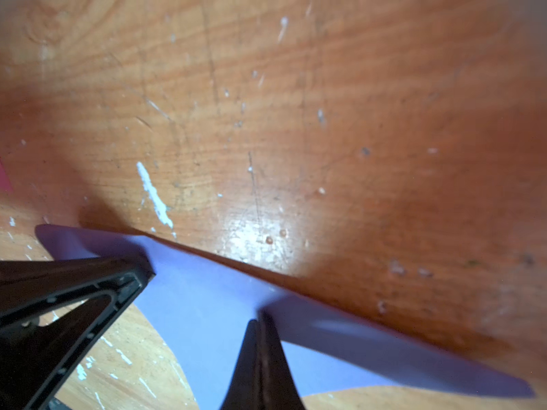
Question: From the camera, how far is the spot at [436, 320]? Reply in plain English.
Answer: Roughly 2.8 in.

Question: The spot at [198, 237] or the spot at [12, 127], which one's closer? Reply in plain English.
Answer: The spot at [198, 237] is closest.

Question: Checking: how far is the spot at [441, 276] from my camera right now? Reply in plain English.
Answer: About 2.6 in.

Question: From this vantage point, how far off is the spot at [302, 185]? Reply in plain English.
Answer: Close to 2.8 in.

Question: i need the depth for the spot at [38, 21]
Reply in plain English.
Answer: 3.3 in or so.

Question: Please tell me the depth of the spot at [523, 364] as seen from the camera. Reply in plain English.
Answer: It's roughly 2.6 in from the lens.

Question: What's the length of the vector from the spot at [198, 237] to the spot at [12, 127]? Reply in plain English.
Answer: Just about 4.9 in.

